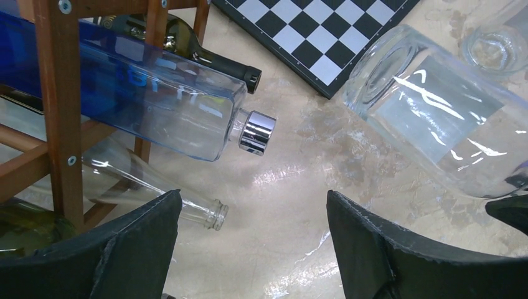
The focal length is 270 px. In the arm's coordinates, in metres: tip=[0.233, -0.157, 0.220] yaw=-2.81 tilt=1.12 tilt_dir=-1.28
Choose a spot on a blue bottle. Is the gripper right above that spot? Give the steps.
Blue bottle: pixel (137, 93)
Going straight down, the gripper lands at: (246, 214)
Offset right in the picture: about -0.089 m
Offset up in the picture: about 0.080 m
Picture right, in the arm's axes = (cos(yaw), sin(yaw)) = (cos(-2.81), sin(-2.81)) = (-0.946, -0.326)
Picture up, in the arm's axes = (-sin(yaw), cos(yaw)) = (0.326, -0.946)
Move = offset right * picture right + offset up * picture up = -0.089 * (-0.946, -0.326) + 0.080 * (0.326, -0.946) = (0.110, -0.047) m
Target = tip + move = (0.233, -0.157) + (0.110, -0.047) = (0.343, -0.204) m
Length of the move = sqrt(0.110^2 + (-0.047)^2) = 0.120 m
Lined up (within 0.02 m)? 0.120 >= 0.02, so no
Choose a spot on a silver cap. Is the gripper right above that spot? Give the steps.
Silver cap: pixel (256, 132)
Going straight down, the gripper lands at: (246, 214)
Offset right in the picture: about 0.004 m
Offset up in the picture: about 0.054 m
Picture right, in the arm's axes = (cos(yaw), sin(yaw)) = (cos(-2.81), sin(-2.81)) = (-0.946, -0.326)
Picture up, in the arm's axes = (-sin(yaw), cos(yaw)) = (0.326, -0.946)
Move = offset right * picture right + offset up * picture up = 0.004 * (-0.946, -0.326) + 0.054 * (0.326, -0.946) = (0.014, -0.052) m
Target = tip + move = (0.233, -0.157) + (0.014, -0.052) = (0.247, -0.209) m
Length of the move = sqrt(0.014^2 + (-0.052)^2) = 0.054 m
Lined up (within 0.02 m)? 0.054 >= 0.02, so no
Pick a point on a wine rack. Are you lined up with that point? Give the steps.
Wine rack: pixel (52, 93)
Going straight down, the gripper lands at: (246, 214)
Offset right in the picture: about -0.122 m
Offset up in the picture: about 0.060 m
Picture right, in the arm's axes = (cos(yaw), sin(yaw)) = (cos(-2.81), sin(-2.81)) = (-0.946, -0.326)
Picture up, in the arm's axes = (-sin(yaw), cos(yaw)) = (0.326, -0.946)
Move = offset right * picture right + offset up * picture up = -0.122 * (-0.946, -0.326) + 0.060 * (0.326, -0.946) = (0.135, -0.017) m
Target = tip + move = (0.233, -0.157) + (0.135, -0.017) = (0.368, -0.174) m
Length of the move = sqrt(0.135^2 + (-0.017)^2) = 0.136 m
Lined up (within 0.02 m)? 0.136 >= 0.02, so no
